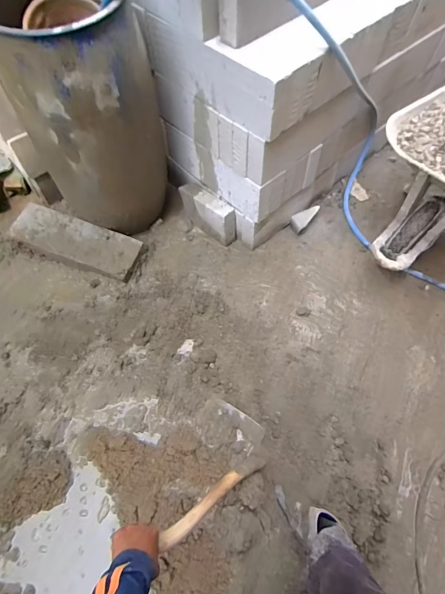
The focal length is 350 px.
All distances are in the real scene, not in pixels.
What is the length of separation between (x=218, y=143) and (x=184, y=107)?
215 millimetres

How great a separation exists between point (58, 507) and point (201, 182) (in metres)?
1.41

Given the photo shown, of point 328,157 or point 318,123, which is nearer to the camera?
point 318,123

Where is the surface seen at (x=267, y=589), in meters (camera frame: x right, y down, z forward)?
(0.132, 0.855, 1.009)

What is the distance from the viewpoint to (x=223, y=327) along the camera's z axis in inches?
60.29

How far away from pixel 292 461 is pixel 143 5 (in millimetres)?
1701

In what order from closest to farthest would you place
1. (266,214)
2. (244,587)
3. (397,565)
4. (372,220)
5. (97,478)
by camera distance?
(244,587), (97,478), (397,565), (266,214), (372,220)

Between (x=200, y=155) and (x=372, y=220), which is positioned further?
(x=372, y=220)

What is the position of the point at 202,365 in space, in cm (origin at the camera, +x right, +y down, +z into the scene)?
(-8.3, 28.2, 142.4)

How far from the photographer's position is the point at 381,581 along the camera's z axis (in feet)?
3.70

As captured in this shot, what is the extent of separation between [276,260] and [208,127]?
0.67 metres

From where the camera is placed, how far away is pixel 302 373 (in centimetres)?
143.6

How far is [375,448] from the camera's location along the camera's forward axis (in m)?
1.31

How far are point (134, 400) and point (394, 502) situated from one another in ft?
3.23

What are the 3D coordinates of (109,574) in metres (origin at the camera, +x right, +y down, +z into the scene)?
(-0.164, 0.402, 0.501)

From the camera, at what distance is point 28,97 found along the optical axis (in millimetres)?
1070

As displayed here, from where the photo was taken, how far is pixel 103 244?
160.7cm

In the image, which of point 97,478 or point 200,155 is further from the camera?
point 200,155

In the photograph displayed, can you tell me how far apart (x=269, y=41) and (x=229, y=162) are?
41.9 cm

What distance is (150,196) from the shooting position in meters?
1.60

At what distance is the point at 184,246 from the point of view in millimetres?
1761

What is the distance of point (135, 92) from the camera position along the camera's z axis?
3.864 feet

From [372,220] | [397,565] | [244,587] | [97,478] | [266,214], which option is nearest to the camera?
[244,587]
